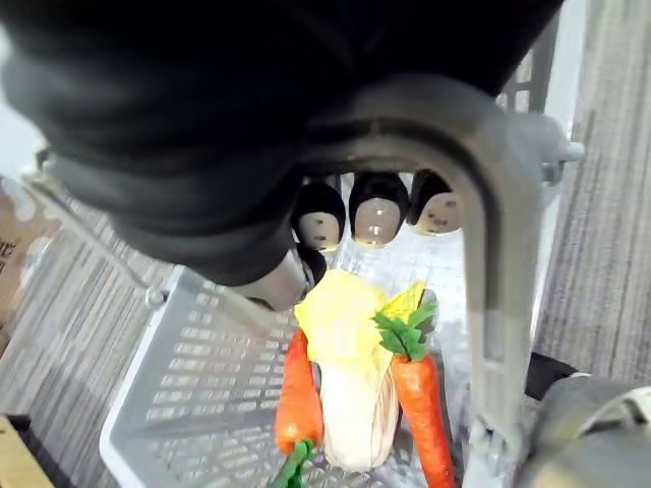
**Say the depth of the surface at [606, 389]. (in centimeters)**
9 cm

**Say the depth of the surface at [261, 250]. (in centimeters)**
8 cm

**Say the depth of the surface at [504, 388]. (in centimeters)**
7 cm

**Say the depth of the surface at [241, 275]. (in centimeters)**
8 cm

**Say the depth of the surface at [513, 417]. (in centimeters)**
8 cm

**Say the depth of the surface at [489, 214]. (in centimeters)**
6 cm

